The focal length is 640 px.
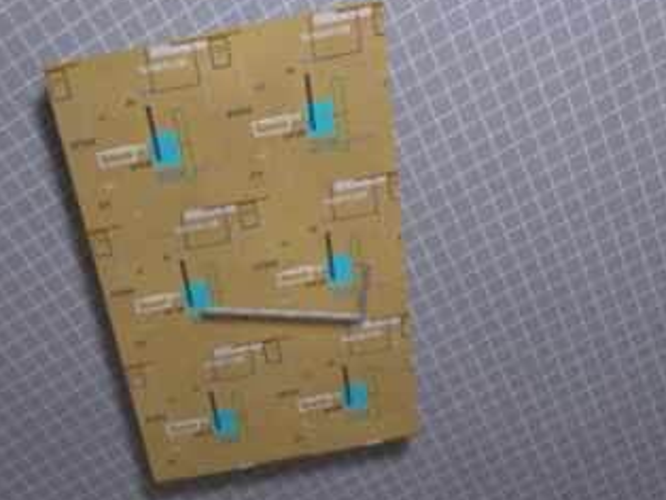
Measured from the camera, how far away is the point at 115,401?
1.059ft

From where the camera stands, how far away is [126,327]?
302 mm

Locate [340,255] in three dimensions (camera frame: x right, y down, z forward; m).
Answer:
(0.001, 0.004, 0.317)

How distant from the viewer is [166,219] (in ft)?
0.968

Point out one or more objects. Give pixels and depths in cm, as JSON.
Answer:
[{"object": "book", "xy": [247, 223], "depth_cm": 30.3}, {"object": "hex key", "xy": [304, 314], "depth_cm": 31.7}]

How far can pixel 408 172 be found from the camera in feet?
1.073

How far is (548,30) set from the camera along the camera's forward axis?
1.067ft

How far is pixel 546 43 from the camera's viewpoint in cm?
32.6

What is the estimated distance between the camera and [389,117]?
306 mm

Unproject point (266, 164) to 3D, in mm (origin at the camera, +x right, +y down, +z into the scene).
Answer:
(-33, -38, 299)

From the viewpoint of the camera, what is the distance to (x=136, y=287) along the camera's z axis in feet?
0.981
